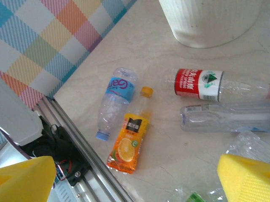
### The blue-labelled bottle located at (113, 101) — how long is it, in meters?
Around 0.204 m, longest side.

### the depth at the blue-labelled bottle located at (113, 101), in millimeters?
It's 420 mm away.

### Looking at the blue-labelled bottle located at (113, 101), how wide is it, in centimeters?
Probably around 6.8 cm.

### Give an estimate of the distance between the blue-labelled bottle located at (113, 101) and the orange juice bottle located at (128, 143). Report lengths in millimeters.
Estimated: 120 mm.

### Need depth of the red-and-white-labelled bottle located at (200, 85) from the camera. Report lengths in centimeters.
The camera is 33.2 cm from the red-and-white-labelled bottle located at (200, 85).

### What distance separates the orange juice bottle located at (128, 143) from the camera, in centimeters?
35.1 cm.

